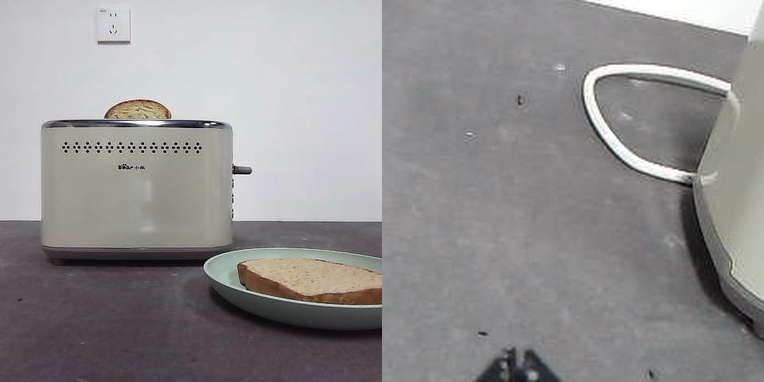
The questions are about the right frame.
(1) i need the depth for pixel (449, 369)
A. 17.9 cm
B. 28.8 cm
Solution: B.
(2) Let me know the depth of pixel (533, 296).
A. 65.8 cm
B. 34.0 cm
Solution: B.
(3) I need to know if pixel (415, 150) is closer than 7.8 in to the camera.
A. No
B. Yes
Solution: A.
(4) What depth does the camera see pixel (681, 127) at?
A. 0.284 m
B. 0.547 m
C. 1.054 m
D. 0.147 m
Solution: B.
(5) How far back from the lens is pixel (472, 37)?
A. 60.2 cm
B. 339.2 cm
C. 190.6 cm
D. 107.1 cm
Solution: A.
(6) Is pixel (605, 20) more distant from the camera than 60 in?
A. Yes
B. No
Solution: B.
